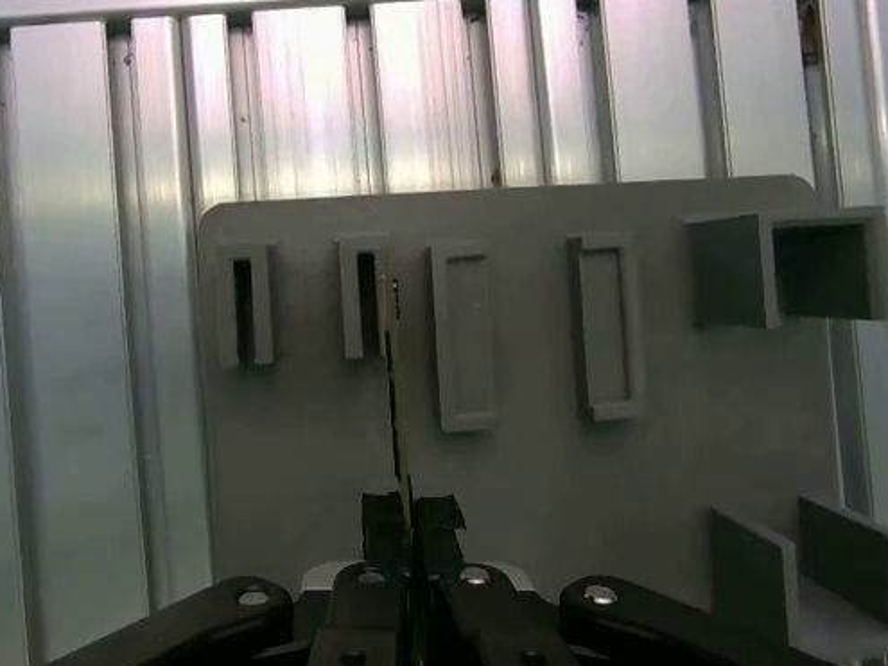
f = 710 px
Check the length of the grey block located at (x=603, y=261).
A. 3.4 centimetres
B. 5.8 centimetres
-> B
Can I get the width of the grey block located at (x=603, y=261)?
A. 3.5 centimetres
B. 2.1 centimetres
-> B
